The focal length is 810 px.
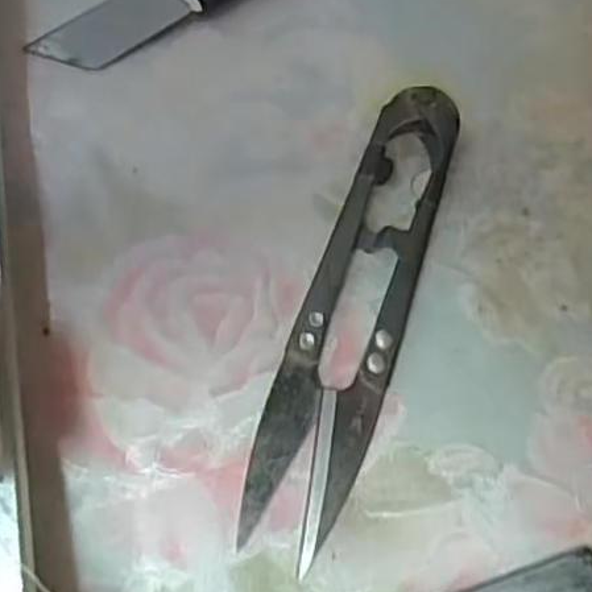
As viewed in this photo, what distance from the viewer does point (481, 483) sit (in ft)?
0.538

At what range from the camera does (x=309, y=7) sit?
20.5 cm

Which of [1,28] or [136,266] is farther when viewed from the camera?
[1,28]

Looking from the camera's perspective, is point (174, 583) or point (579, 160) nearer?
point (174, 583)

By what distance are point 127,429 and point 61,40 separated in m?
0.100

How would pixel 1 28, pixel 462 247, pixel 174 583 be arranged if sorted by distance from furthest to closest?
pixel 1 28 > pixel 462 247 > pixel 174 583

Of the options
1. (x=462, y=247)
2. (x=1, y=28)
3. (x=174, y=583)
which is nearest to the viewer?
(x=174, y=583)

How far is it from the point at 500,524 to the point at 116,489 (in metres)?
0.073

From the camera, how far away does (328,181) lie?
18.8 cm

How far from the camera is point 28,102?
19.2 centimetres

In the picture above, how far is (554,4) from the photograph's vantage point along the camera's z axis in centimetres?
20.7

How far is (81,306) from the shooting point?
6.84 inches

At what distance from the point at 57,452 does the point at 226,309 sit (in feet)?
0.138

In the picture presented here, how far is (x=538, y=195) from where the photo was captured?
0.610 ft

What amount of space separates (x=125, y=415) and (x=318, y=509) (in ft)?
0.137

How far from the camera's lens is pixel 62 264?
0.582 feet

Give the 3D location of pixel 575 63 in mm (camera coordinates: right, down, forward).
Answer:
(72, -60, 200)

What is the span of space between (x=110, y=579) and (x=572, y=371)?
9.8 centimetres

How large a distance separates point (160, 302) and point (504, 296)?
0.074m

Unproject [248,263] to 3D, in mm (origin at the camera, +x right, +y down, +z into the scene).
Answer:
(-10, -8, 179)

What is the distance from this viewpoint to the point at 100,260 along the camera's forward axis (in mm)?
178

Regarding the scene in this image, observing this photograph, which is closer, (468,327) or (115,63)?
(468,327)

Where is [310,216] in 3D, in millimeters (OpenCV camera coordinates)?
(3, -18, 183)
